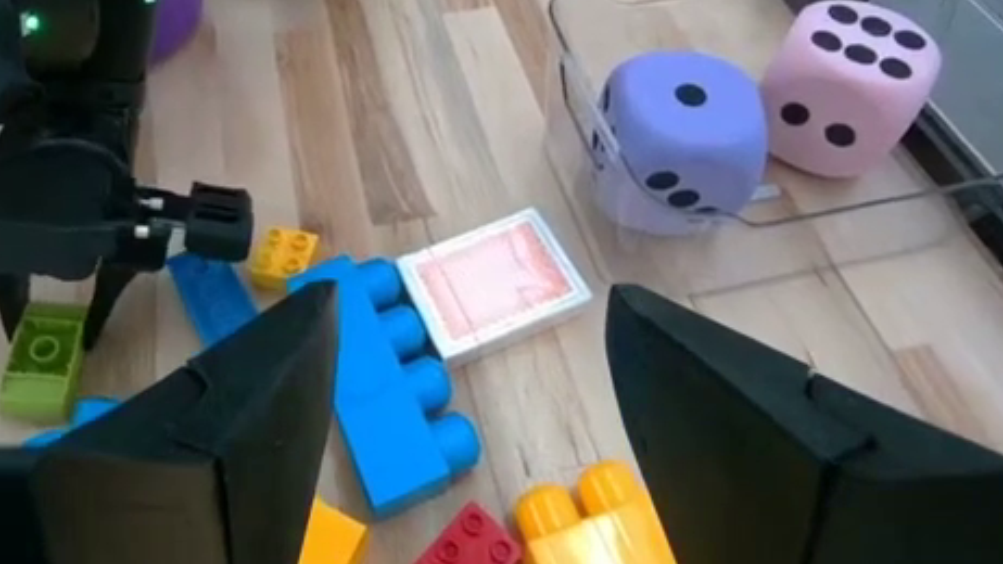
Prompt: If image x increased to the left instead, would the x of the pink die @ <854, 70> minus the x of the purple die @ <680, 98> be positive or negative?
1) negative
2) positive
Response: 1

Prompt: Sharing only one half of the picture, left or right, which half would mostly leave out the lime-green studded block @ <48, 352>?
1) left
2) right
Response: 2

Prompt: From the viewpoint of someone looking back toward the camera, is the pink die @ <854, 70> right of the purple die @ <680, 98>?
1) no
2) yes
Response: 1

Prompt: Turn the picture a quarter turn clockwise: would the lime-green studded block @ <48, 352> be above or below the pink-white card @ <491, 283>?
1) below
2) above
Response: 2

